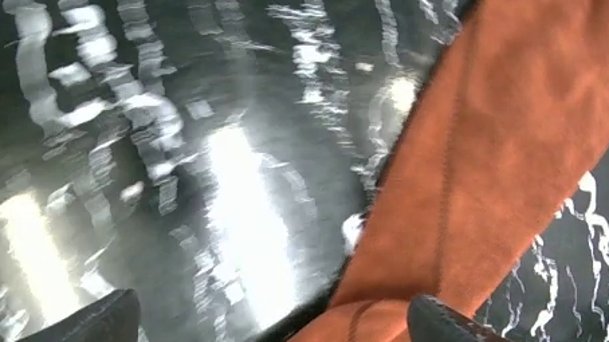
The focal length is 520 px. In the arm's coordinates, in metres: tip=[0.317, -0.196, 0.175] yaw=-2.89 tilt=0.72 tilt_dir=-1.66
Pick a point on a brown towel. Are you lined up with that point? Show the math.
Brown towel: pixel (556, 52)
Spot straight below the gripper: (196, 219)
Gap right in the picture ≈ 0.228 m
Gap up in the picture ≈ 0.104 m
Picture right, in the arm's axes = (cos(yaw), sin(yaw)) = (cos(-2.89), sin(-2.89)) = (-0.969, -0.249)
Picture up, in the arm's axes = (-sin(yaw), cos(yaw)) = (0.249, -0.969)
Move = gap right * picture right + gap up * picture up = 0.228 * (-0.969, -0.249) + 0.104 * (0.249, -0.969) = (-0.195, -0.158) m
Goal = tip + move = (0.317, -0.196) + (-0.195, -0.158) = (0.122, -0.354) m
Length of the move = sqrt((-0.195)^2 + (-0.158)^2) = 0.251 m
Lined up (within 0.02 m)? 0.251 >= 0.02, so no
